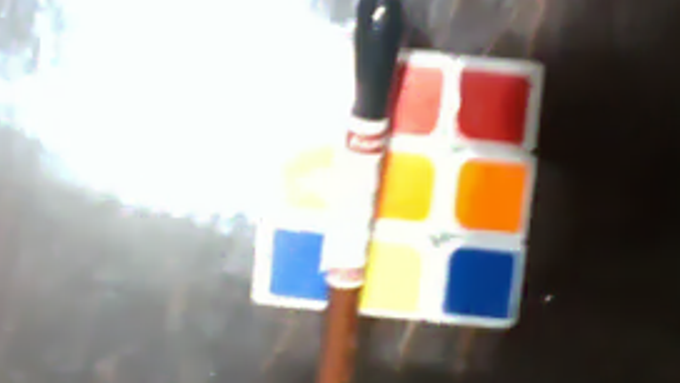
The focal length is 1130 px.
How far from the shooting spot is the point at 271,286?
0.23m

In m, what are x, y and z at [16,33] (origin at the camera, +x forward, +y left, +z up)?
(0.281, 0.079, 0.038)

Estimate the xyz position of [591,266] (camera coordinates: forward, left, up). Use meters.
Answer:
(0.289, -0.064, -0.019)

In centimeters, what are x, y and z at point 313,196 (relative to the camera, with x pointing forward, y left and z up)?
(22.4, 0.5, -0.1)

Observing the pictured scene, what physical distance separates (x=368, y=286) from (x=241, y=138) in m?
0.07

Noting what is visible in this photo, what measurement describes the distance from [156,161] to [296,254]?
70mm

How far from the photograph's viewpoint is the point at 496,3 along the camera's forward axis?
0.28m

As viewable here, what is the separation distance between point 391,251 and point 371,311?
0.01 m

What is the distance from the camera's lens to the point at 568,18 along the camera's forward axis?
0.28 meters

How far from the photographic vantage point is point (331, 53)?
28.3cm

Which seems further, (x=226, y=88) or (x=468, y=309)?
(x=226, y=88)

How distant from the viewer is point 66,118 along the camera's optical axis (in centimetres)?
28.3

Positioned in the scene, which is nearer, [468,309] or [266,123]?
[468,309]

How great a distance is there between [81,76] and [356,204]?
3.83 inches

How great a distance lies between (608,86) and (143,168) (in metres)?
0.12

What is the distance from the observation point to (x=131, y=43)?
0.925 ft

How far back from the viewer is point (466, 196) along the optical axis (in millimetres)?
231

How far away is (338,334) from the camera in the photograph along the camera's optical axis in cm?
22.9

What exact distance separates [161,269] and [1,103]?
56 millimetres

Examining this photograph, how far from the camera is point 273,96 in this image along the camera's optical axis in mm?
284

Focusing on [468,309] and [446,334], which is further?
[446,334]
